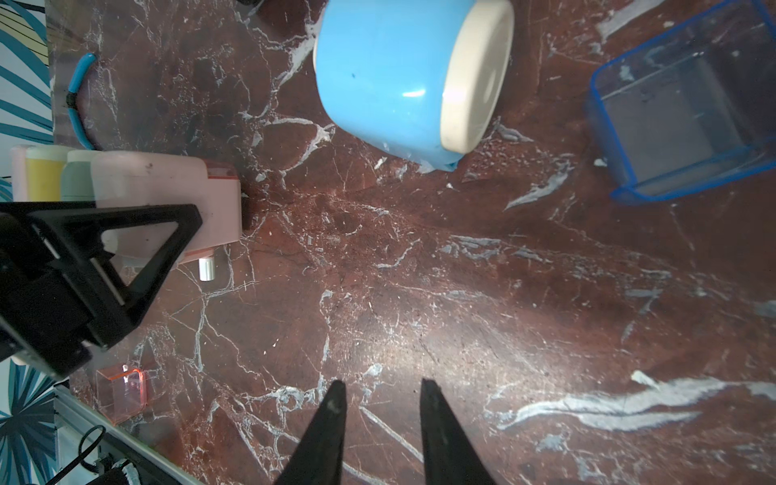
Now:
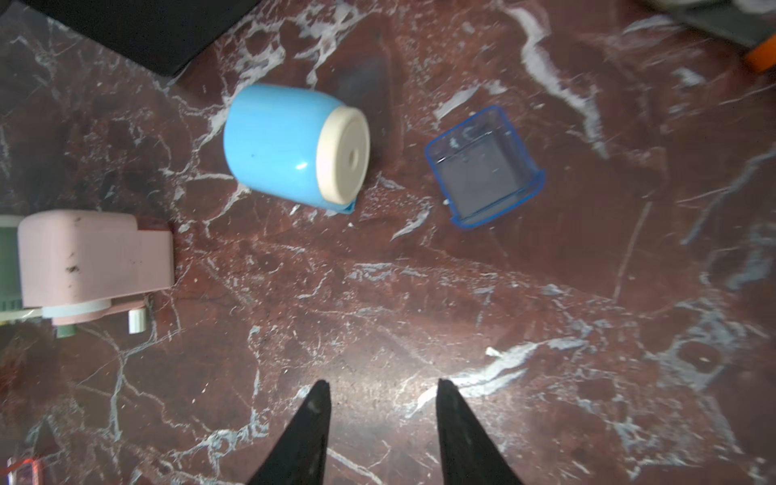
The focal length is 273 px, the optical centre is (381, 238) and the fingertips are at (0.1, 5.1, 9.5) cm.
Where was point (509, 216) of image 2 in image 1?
[716, 191]
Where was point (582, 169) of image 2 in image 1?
out of view
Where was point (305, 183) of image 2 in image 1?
[420, 119]
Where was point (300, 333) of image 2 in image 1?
[376, 306]
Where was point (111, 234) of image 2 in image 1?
[181, 180]
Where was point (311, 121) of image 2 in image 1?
[444, 19]
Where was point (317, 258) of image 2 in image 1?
[402, 223]
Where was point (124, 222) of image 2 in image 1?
[194, 168]
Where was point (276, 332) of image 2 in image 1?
[350, 300]
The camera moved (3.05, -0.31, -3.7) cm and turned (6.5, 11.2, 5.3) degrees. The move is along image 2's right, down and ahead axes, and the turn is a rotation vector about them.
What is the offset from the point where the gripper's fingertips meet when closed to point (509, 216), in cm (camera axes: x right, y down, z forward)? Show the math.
Match in image 1: (716, 191)
Lens distortion: small
With the camera's turn undone = (716, 191) rotated by (-6.5, -11.2, -5.3) degrees = (600, 205)
Disparity in x = 600 − 509 = 91 px
Pixels from centre = 600 − 381 = 219 px
Depth = (focal length × move right − pixels from centre × move ahead) ÷ disparity = (273 × 3.05 − 219 × (-3.7)) ÷ 91 = (832.65 − (-810.3)) ÷ 91 = 1642.95 ÷ 91 = 18.1 cm
Right of the camera = (x − centre x) × depth ÷ focal length = (509 − 381) × 18.1 ÷ 273 = 8.5 cm
Down from the camera = (y − centre y) × depth ÷ focal length = (216 − 238) × 18.1 ÷ 273 = -1.5 cm
From the fingertips = (right, down, depth) − fingertips = (8.5, -1.5, 18.1) − (0.1, 5.1, 9.5) = (8.4, -6.6, 8.6) cm
Between the fingers? no
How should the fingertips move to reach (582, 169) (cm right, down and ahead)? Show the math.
Match in image 1: out of view, so can't triangulate
Depth ≈ 17.4 cm
Right of the camera ≈ 12.8 cm
Down from the camera ≈ -4.1 cm
From the fingertips = (right, down, depth) − fingertips = (12.8, -4.1, 17.4) − (0.1, 5.1, 9.5) = (12.7, -9.2, 7.9) cm
Between the fingers? no
